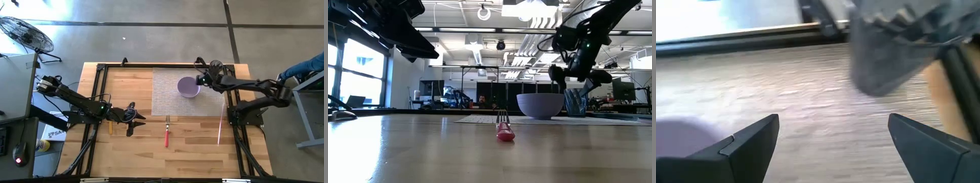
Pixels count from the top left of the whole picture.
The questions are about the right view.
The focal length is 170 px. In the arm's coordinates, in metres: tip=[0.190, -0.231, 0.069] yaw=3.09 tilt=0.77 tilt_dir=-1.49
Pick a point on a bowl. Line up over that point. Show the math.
Bowl: at (678, 135)
Spot straight below the gripper: (839, 137)
Gap right in the picture: about -0.194 m
Gap up in the picture: about 0.002 m
Picture right, in the arm's axes = (cos(yaw), sin(yaw)) = (cos(3.09), sin(3.09)) = (-0.999, 0.052)
Picture up, in the arm's axes = (-sin(yaw), cos(yaw)) = (-0.052, -0.999)
Move = gap right * picture right + gap up * picture up = -0.194 * (-0.999, 0.052) + 0.002 * (-0.052, -0.999) = (0.194, -0.012) m
New position = tip + move = (0.190, -0.231) + (0.194, -0.012) = (0.384, -0.243) m
Distance to move = sqrt(0.194^2 + (-0.012)^2) = 0.194 m
Lined up to begin with (within 0.02 m)? 0.194 >= 0.02, so no
